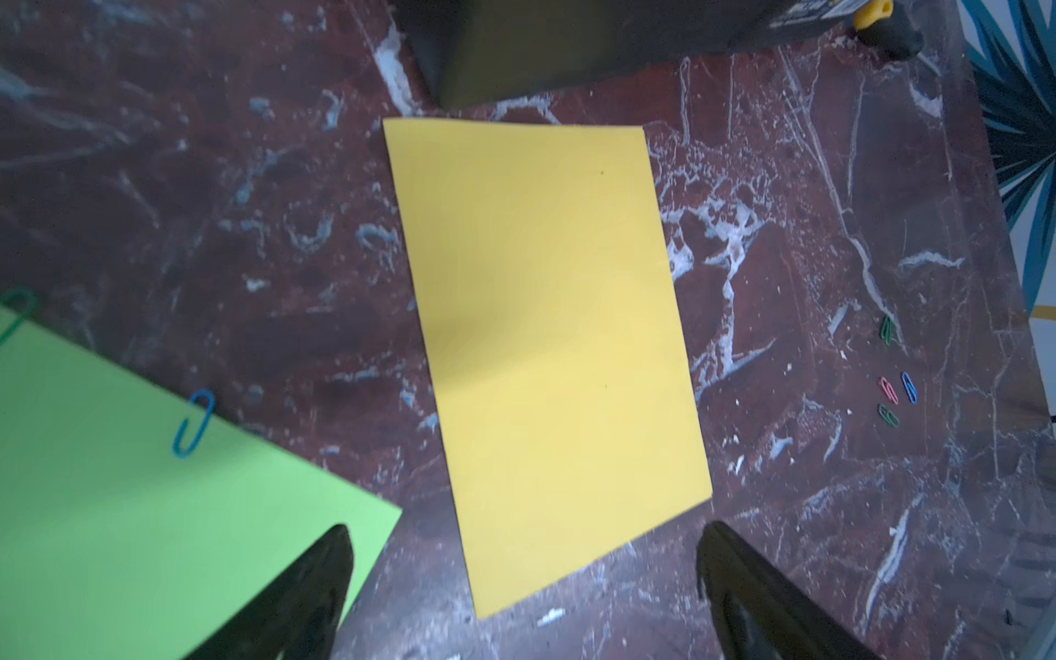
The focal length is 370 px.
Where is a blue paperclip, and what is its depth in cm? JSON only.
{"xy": [203, 392], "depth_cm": 13.1}
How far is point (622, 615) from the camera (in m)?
0.193
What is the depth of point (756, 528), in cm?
23.5
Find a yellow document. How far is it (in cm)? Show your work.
Position in the image: (544, 290)
Opposite edges: (513, 125), (595, 559)
Size in the image = sqrt((595 - 513)**2 + (559 - 125)**2) = 442 px
Physical size ~ 21.1 cm
Depth = focal length * physical size / size in the image = 370 * 21.1 / 442 = 17.7 cm
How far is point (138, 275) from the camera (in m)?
0.128
